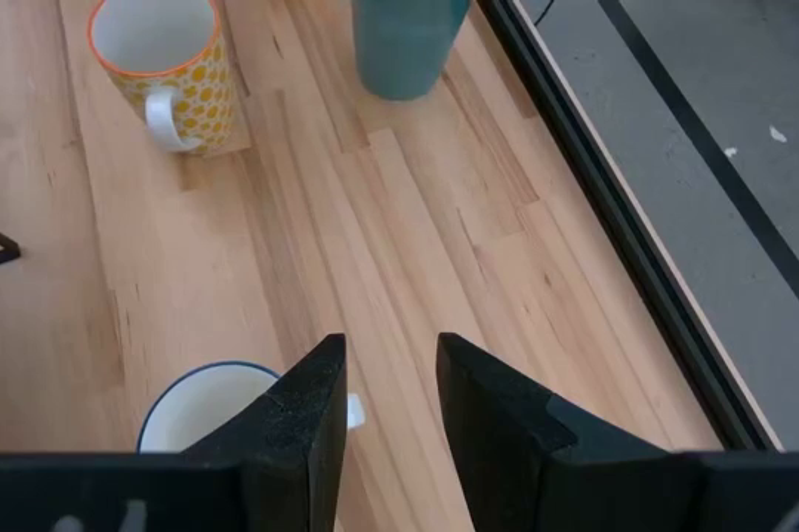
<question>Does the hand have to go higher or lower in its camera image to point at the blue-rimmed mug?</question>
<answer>down</answer>
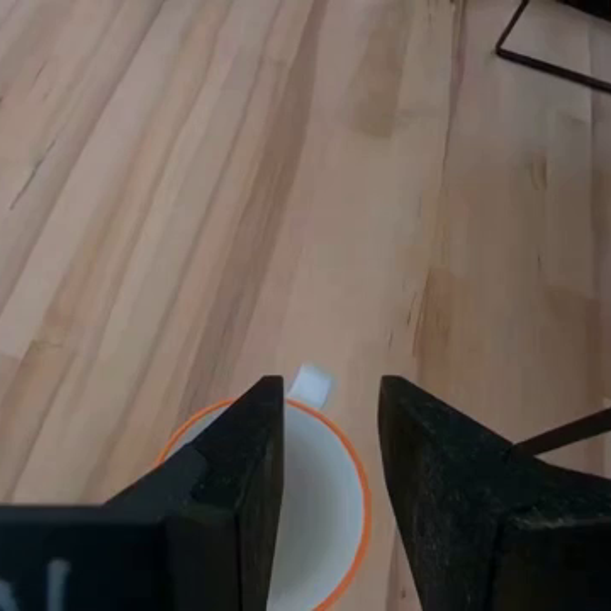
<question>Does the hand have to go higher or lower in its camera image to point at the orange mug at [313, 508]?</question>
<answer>down</answer>
